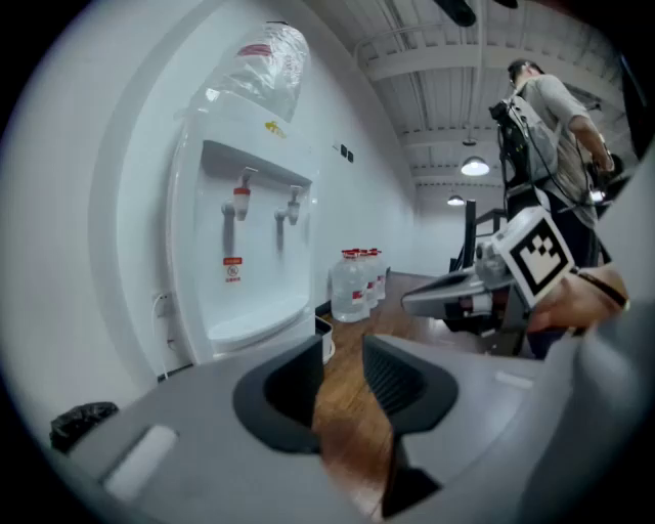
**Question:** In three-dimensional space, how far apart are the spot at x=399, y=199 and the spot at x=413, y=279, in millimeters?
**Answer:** Looks like 1477 millimeters.

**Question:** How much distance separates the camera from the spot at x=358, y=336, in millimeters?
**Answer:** Depth: 874 millimeters.

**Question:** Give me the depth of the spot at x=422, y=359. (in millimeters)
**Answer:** It's roughly 64 millimeters from the lens.

